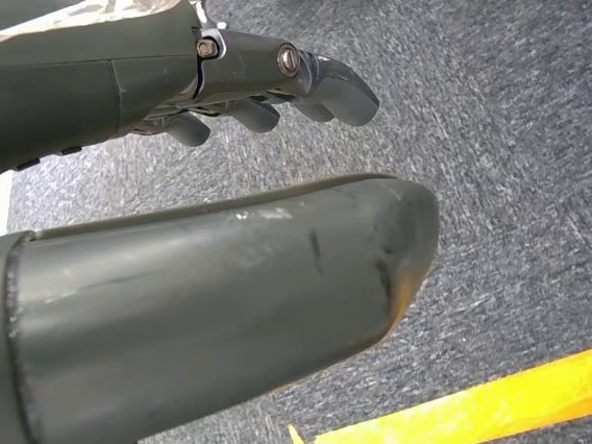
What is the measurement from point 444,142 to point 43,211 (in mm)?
1199

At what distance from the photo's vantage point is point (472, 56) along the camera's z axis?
692mm

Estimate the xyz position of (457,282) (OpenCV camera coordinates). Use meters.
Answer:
(0.211, 0.081, 0.618)

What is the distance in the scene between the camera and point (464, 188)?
2.120 feet

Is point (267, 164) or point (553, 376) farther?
point (267, 164)

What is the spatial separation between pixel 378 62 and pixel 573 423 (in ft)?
1.918

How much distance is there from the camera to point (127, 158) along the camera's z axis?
115.0cm

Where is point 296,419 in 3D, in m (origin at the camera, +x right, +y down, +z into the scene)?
(-0.001, 0.301, 0.692)

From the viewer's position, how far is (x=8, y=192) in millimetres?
1509

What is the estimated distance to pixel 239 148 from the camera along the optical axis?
3.024 ft

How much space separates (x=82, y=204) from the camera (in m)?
1.210

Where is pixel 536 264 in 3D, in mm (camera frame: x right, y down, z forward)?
(291, 51, 575)

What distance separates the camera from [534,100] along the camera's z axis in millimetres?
629

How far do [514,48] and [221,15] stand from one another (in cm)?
70.3

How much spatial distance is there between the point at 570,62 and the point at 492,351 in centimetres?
39.2

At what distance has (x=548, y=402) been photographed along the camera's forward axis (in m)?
0.533

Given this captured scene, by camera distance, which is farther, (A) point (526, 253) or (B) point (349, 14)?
(B) point (349, 14)

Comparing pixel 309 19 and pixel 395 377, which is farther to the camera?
pixel 309 19

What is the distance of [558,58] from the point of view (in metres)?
0.628

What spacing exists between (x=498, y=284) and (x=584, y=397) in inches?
5.75

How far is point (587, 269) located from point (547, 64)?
28.2cm
